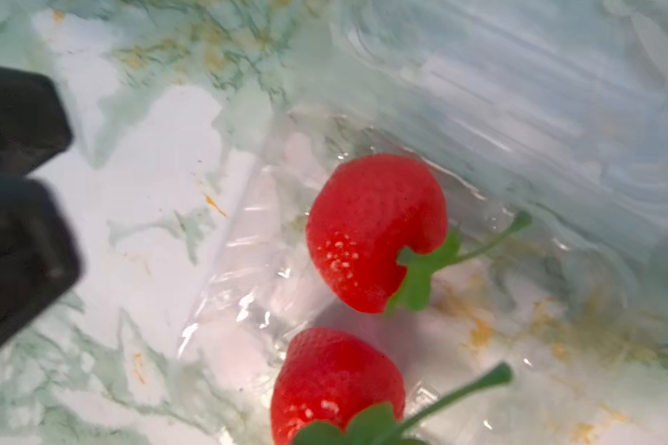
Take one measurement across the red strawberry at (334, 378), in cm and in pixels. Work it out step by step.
Physical size ≈ 3.5 cm
Edge pixels: (273, 394), (393, 363)
Size in pixels = √((393 − 273)² + (394 − 363)²) = 124 px
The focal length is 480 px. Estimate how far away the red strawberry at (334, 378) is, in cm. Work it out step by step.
Distance from the camera = focal length × physical size / size in pixels = 480 × 3.5 / 124 = 13.5 cm
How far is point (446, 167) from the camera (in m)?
0.141
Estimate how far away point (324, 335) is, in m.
0.141
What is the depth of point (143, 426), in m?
0.188
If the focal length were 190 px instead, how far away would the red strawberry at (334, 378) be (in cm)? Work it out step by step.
Distance from the camera = focal length × physical size / size in pixels = 190 × 3.5 / 124 = 5.4 cm
